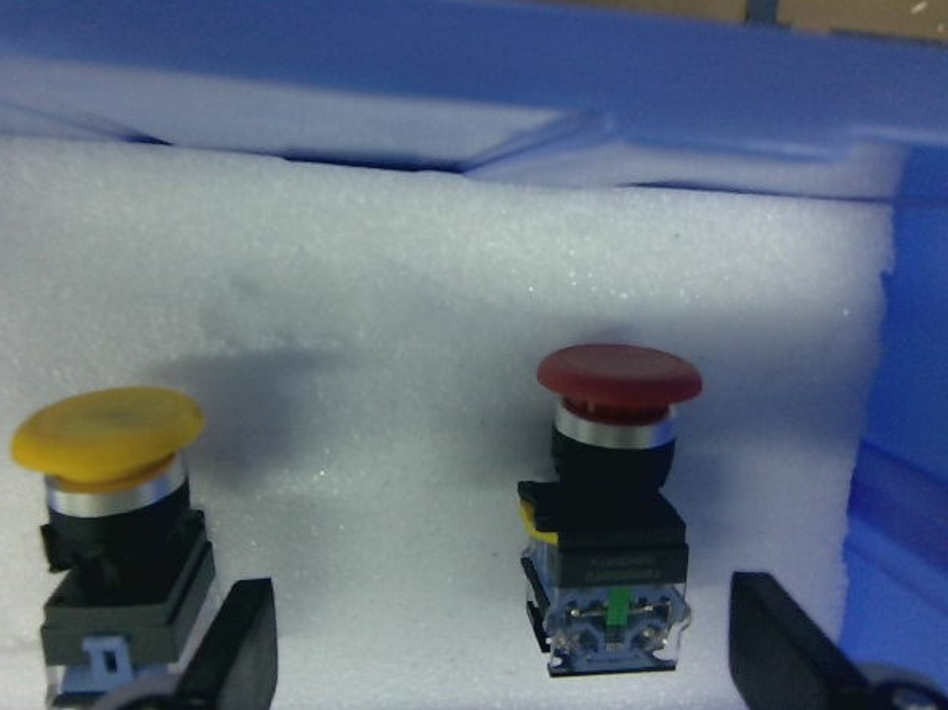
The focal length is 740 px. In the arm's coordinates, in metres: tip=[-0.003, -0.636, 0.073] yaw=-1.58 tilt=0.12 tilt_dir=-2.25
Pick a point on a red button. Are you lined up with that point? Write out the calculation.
Red button: pixel (607, 382)
Spot straight below the gripper: (468, 503)
Gap right in the picture ~ 0.030 m
Gap up in the picture ~ 0.041 m
Picture right, in the arm's axes = (cos(yaw), sin(yaw)) = (cos(-1.58), sin(-1.58)) = (-0.009, -1.000)
Picture up, in the arm's axes = (-sin(yaw), cos(yaw)) = (1.000, -0.009)
Move = gap right * picture right + gap up * picture up = 0.030 * (-0.009, -1.000) + 0.041 * (1.000, -0.009) = (0.041, -0.030) m
New position = tip + move = (-0.003, -0.636) + (0.041, -0.030) = (0.038, -0.666) m
Distance to move = sqrt(0.041**2 + (-0.030)**2) = 0.051 m
Lined up (within 0.02 m)? 0.051 >= 0.02, so no
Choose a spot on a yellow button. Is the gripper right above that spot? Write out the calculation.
Yellow button: pixel (105, 436)
Spot straight below the gripper: (468, 503)
Gap right in the picture ~ -0.084 m
Gap up in the picture ~ 0.033 m
Picture right, in the arm's axes = (cos(yaw), sin(yaw)) = (cos(-1.58), sin(-1.58)) = (-0.009, -1.000)
Picture up, in the arm's axes = (-sin(yaw), cos(yaw)) = (1.000, -0.009)
Move = gap right * picture right + gap up * picture up = -0.084 * (-0.009, -1.000) + 0.033 * (1.000, -0.009) = (0.034, 0.084) m
New position = tip + move = (-0.003, -0.636) + (0.034, 0.084) = (0.031, -0.552) m
Distance to move = sqrt(0.034**2 + 0.084**2) = 0.091 m
Lined up (within 0.02 m)? 0.091 >= 0.02, so no
